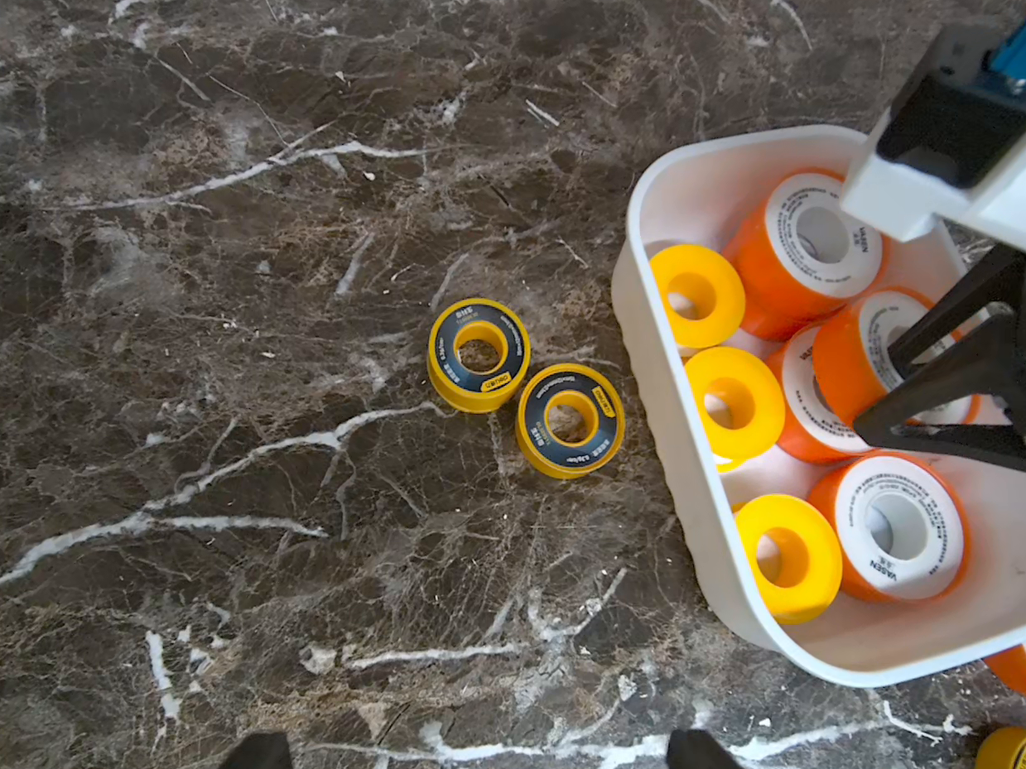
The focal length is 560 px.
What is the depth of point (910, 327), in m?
0.27
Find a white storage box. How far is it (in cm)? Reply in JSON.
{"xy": [864, 644], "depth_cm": 25.4}
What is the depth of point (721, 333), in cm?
29.8
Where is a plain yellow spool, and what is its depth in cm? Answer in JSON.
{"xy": [782, 520], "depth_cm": 27.4}
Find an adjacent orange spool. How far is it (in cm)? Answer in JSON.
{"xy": [804, 254], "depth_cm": 28.7}
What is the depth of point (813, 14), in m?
0.40
